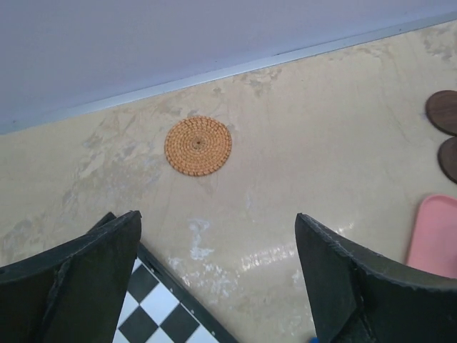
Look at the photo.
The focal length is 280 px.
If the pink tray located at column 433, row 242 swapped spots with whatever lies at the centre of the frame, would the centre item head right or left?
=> right
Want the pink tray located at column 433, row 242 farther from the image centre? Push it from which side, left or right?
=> left
